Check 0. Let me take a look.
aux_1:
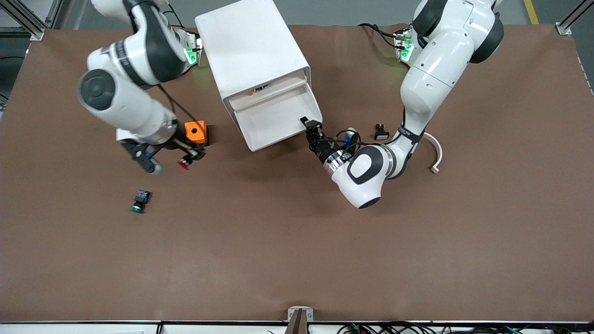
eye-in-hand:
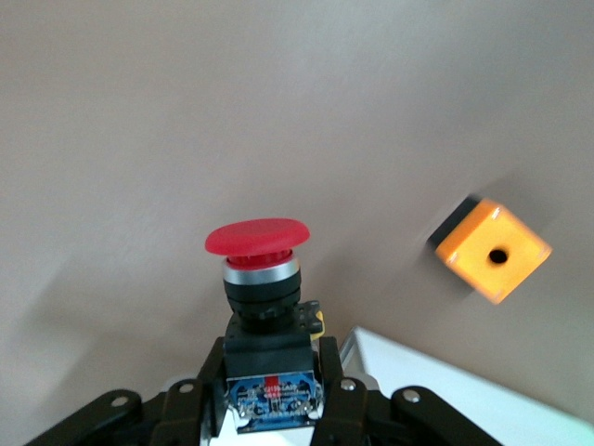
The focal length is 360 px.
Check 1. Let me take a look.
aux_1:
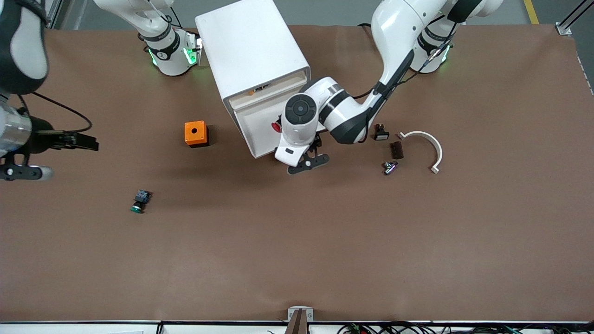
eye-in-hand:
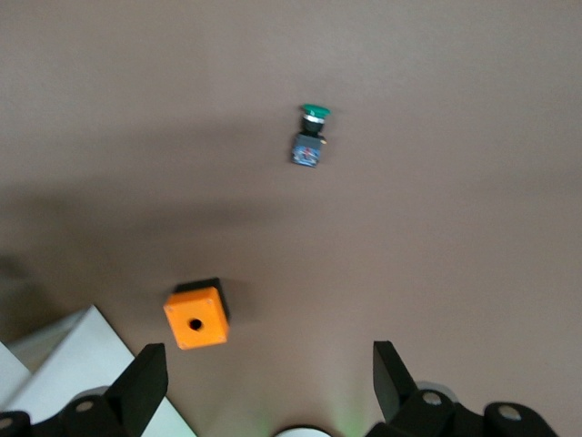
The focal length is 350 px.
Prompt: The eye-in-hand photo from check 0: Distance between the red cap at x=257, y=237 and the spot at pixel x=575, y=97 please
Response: 40.9 centimetres

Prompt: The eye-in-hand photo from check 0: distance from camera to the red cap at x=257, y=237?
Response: 13.6 centimetres

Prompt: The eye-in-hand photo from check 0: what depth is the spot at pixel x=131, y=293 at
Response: 44.7 centimetres

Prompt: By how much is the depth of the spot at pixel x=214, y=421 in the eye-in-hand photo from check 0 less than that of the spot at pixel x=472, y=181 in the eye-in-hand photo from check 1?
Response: 39.5 centimetres

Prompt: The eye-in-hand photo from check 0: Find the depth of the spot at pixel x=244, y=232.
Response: 14.4 centimetres

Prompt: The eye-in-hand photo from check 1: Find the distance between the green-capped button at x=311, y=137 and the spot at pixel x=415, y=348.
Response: 41.9 centimetres

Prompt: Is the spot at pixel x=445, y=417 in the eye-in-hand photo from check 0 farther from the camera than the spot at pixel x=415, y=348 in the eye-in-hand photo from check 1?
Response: Nope

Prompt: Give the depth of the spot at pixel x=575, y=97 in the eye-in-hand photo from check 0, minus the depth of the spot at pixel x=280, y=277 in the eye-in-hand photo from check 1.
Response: -19.3 centimetres

